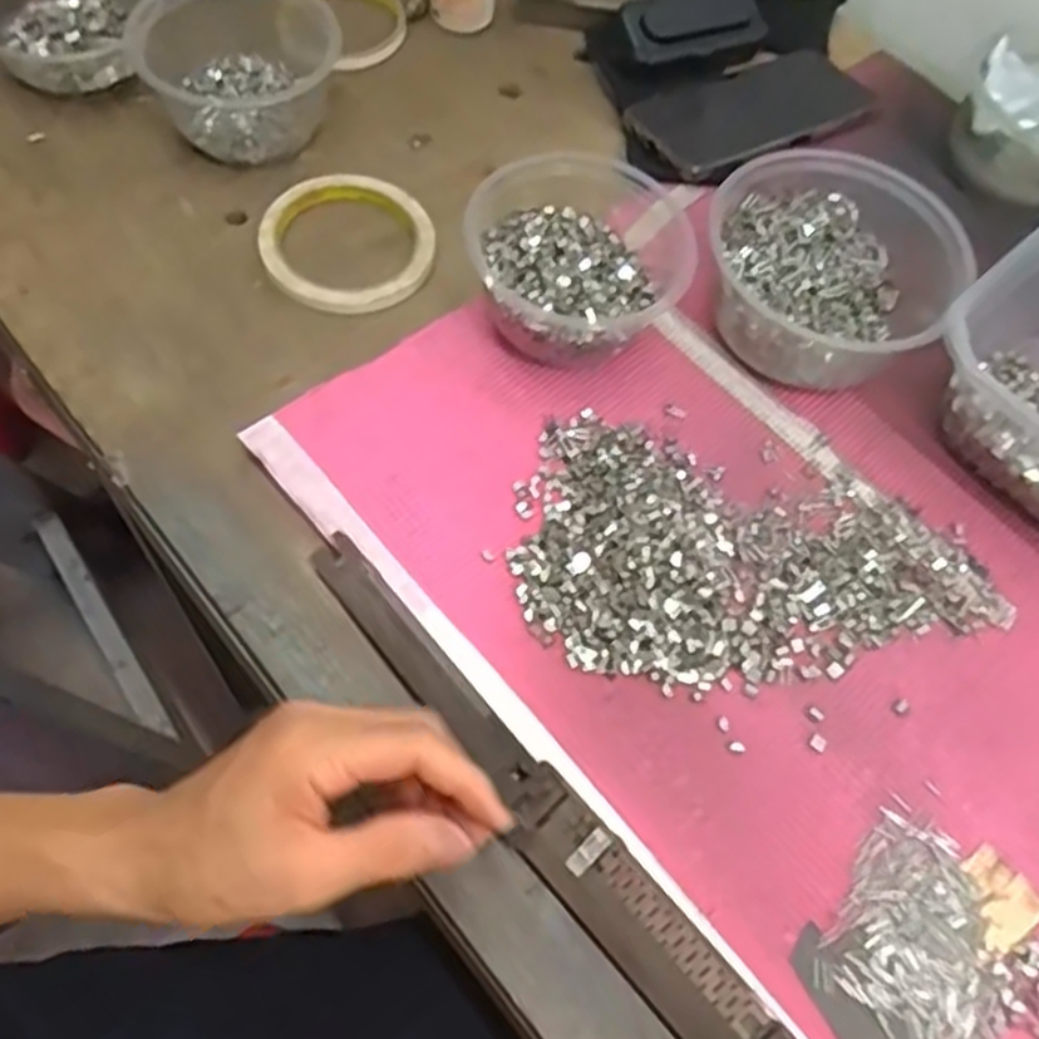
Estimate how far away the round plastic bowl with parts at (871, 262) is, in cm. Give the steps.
Edge pixels: (715, 269), (976, 269)
Physical size ≈ 14.1 cm
Size in the image = 976 − 715 = 261 px
Focal length ≈ 920 px
Depth = focal length × physical size ÷ size in the image = 920 × 14.1 ÷ 261 = 49.7 cm
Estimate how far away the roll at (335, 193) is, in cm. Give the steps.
Edge pixels: (257, 244), (436, 244)
Physical size ≈ 10.3 cm
Size in the image = 436 − 257 = 179 px
Depth = focal length × physical size ÷ size in the image = 920 × 10.3 ÷ 179 = 52.9 cm
